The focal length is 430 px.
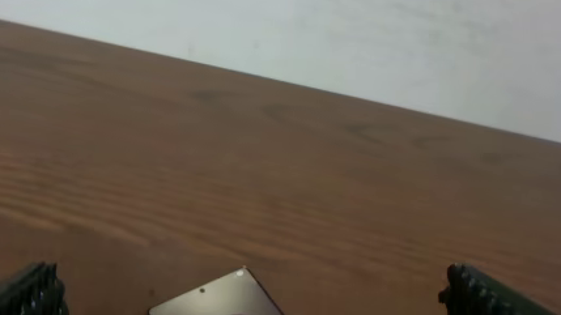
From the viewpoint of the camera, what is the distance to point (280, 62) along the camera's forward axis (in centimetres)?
59.6

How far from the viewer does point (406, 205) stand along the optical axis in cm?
44.1

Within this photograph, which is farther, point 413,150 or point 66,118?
point 413,150

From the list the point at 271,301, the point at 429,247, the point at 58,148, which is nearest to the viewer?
the point at 271,301

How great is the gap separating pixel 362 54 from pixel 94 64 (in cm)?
35.7

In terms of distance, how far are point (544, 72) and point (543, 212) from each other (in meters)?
0.244

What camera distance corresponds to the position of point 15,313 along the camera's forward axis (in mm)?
75

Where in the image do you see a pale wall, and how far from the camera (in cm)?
[366, 7], 56.1 cm

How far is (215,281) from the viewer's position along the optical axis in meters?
0.288

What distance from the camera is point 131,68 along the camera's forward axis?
526 mm

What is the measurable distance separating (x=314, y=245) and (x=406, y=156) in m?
0.226

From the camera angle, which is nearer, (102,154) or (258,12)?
(102,154)

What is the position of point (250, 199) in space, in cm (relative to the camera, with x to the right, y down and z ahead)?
(-2.7, 3.7, 38.4)

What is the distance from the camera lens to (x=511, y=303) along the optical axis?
0.249 ft

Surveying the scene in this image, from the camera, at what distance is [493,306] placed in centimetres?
7.9

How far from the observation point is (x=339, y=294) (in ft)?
1.056

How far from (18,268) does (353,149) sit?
14.12 inches

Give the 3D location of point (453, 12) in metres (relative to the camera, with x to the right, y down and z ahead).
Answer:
(0.233, -0.197, 0.572)
